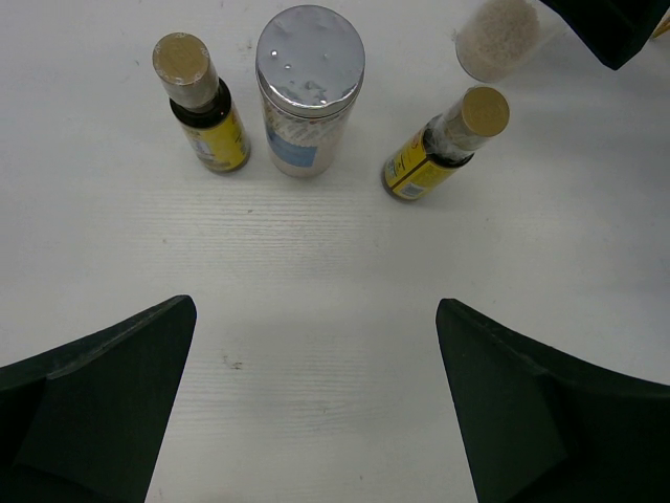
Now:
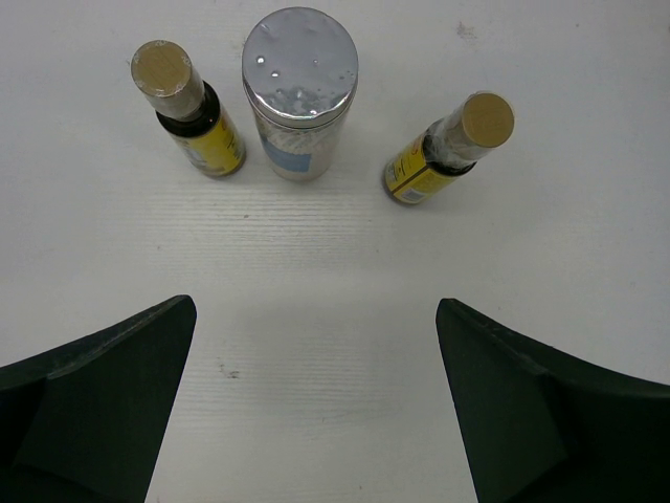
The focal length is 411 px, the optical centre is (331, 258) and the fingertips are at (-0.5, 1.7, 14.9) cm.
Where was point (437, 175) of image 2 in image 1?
[436, 167]
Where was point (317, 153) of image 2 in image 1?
[323, 146]
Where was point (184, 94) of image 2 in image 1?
[202, 84]
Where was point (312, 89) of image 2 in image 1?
[322, 82]
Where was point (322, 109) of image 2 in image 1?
[332, 99]
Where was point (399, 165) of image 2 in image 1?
[399, 160]
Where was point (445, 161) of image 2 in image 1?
[444, 153]
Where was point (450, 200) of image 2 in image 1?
[446, 196]
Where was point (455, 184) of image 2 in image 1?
[451, 180]
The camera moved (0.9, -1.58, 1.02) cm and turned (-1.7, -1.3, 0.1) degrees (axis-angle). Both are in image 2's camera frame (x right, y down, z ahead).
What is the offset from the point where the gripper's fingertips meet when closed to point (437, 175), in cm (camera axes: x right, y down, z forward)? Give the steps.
Same point in image 1: (436, 167)
Lens distortion: small
With the camera's turn undone = (436, 167) rotated by (1.7, 1.3, -0.1) degrees = (447, 153)
Shift in y = 153 − 175 = -22 px
Pixels from centre = 153 − 258 = -105 px
Depth = (focal length × move down − pixels from centre × move ahead) ÷ shift = (411 × (-1.58) − (-105) × 1.02) ÷ (-22) = (-649.38 − (-107.1)) ÷ (-22) = -542.28 ÷ (-22) = 24.6 cm
Right of the camera = (x − centre x) × depth ÷ focal length = (437 − 331) × 24.6 ÷ 411 = 6.3 cm
Down from the camera = (y − centre y) × depth ÷ focal length = (175 − 258) × 24.6 ÷ 411 = -5.0 cm
From the fingertips = (right, down, depth) − fingertips = (6.3, -5.0, 24.6) − (-0.5, 1.7, 14.9) = (6.8, -6.7, 9.7) cm
Between the fingers? no
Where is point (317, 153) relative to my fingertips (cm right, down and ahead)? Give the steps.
Same point in image 1: (323, 146)
Lens distortion: small
With the camera's turn undone = (323, 146) rotated by (1.7, 1.3, -0.1) degrees = (332, 133)
Shift in y = 133 − 153 = -20 px
Pixels from centre = 133 − 258 = -125 px
Depth = (focal length × move down − pixels from centre × move ahead) ÷ shift = (411 × (-1.58) − (-125) × 1.02) ÷ (-20) = (-649.38 − (-127.5)) ÷ (-20) = -521.88 ÷ (-20) = 26.1 cm
Right of the camera = (x − centre x) × depth ÷ focal length = (317 − 331) × 26.1 ÷ 411 = -0.9 cm
Down from the camera = (y − centre y) × depth ÷ focal length = (153 − 258) × 26.1 ÷ 411 = -6.7 cm
From the fingertips = (right, down, depth) − fingertips = (-0.9, -6.7, 26.1) − (-0.5, 1.7, 14.9) = (-0.4, -8.4, 11.2) cm
Between the fingers? no
